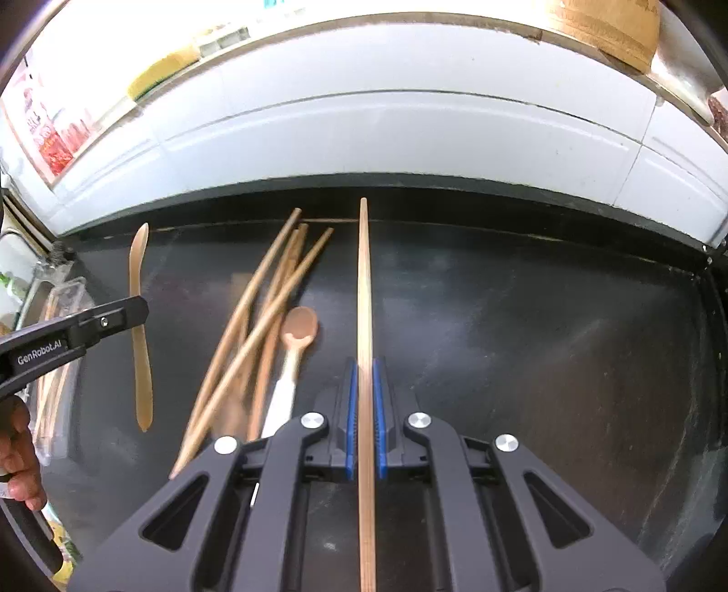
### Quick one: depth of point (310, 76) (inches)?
5.8 inches

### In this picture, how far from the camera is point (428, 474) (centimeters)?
6.7 centimeters

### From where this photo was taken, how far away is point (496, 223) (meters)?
0.212 meters

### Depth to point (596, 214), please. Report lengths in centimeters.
16.9 centimeters

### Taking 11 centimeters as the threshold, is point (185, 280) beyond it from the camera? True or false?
True

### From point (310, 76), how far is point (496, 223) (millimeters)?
185 millimeters

